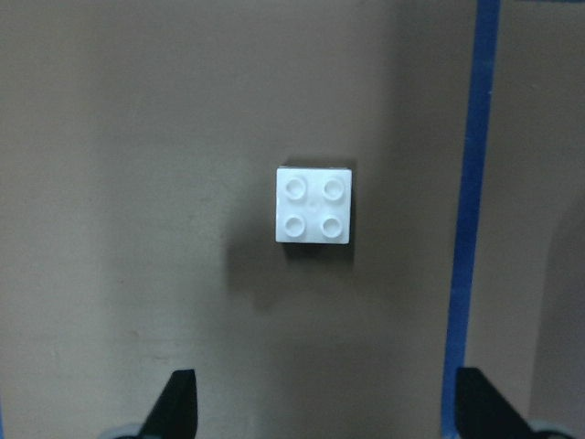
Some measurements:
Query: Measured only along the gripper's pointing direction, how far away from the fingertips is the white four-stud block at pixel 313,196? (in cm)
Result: 2.3 cm
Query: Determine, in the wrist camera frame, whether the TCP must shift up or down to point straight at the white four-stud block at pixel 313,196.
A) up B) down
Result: A)
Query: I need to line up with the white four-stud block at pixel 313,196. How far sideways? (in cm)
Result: 0.4 cm to the left
